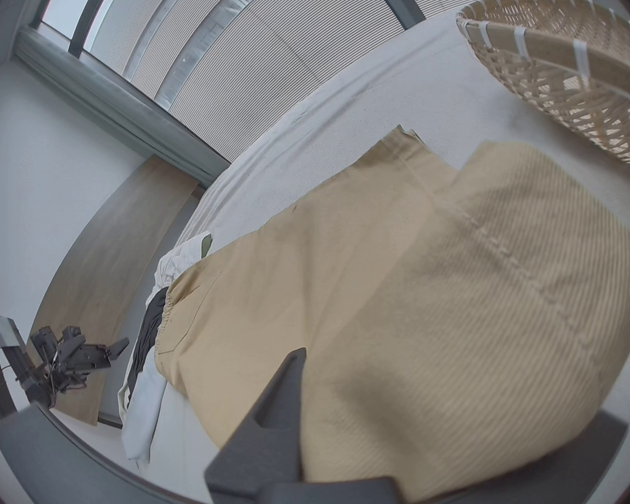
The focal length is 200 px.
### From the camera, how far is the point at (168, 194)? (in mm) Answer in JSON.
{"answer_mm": 1028}

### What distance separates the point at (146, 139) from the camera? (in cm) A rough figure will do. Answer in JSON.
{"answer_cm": 89}

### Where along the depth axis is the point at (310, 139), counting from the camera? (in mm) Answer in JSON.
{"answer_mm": 351}

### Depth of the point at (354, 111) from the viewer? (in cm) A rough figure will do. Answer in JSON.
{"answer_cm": 29}

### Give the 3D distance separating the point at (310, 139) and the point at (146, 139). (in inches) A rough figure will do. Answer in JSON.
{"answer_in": 50}

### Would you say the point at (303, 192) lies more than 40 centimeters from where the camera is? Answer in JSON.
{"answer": false}

